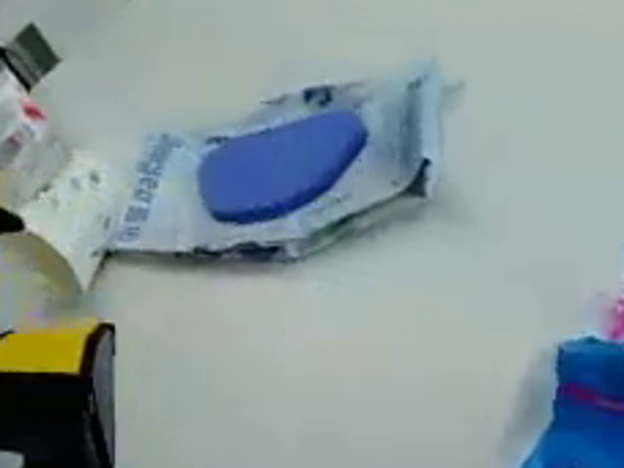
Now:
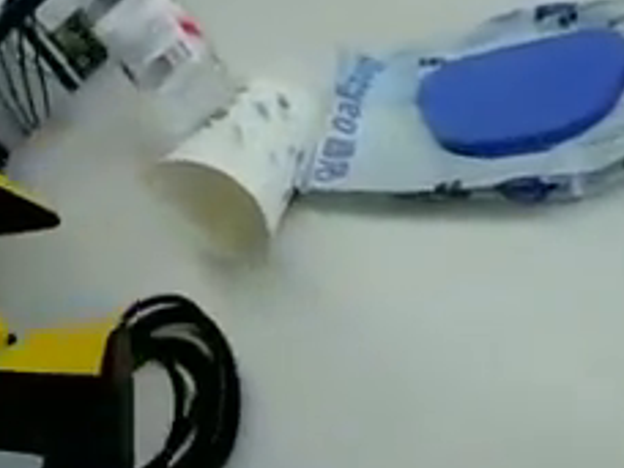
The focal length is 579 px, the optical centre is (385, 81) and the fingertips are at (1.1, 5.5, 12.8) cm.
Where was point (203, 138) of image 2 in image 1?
[30, 208]
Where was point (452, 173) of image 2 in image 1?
[207, 237]
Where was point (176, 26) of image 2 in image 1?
[21, 111]
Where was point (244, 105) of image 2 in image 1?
[64, 180]
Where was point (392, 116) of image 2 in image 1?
[180, 188]
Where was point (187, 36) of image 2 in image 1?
[31, 120]
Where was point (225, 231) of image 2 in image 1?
[59, 282]
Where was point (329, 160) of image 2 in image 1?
[129, 224]
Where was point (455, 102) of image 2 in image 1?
[222, 177]
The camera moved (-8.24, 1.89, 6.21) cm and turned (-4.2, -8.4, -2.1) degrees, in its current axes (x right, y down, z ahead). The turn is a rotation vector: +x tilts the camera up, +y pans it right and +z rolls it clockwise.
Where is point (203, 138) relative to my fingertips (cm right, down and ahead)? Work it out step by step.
In image 1: (30, 208)
Lens distortion: too large to triangulate
Depth by eye ≈ 25.4 cm
Right of the camera ≈ -8.3 cm
Down from the camera ≈ 2.6 cm
Offset = (right, down, depth) − fingertips = (-8.3, 2.6, 25.4) − (1.1, 5.5, 12.8) = (-9.4, -2.9, 12.6) cm
Is that point where the fingertips would close? no
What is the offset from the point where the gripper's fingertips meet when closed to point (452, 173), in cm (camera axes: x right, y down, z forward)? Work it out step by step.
In image 1: (207, 237)
Lens distortion: too large to triangulate
Depth by eye ≈ 24.6 cm
Right of the camera = (x − centre x) × depth / focal length = (452 − 385) × 24.6 / 579 = 2.8 cm
Down from the camera = (y − centre y) × depth / focal length = (173 − 81) × 24.6 / 579 = 3.9 cm
Offset = (right, down, depth) − fingertips = (2.8, 3.9, 24.6) − (1.1, 5.5, 12.8) = (1.7, -1.6, 11.8) cm
Is that point where the fingertips would close? no
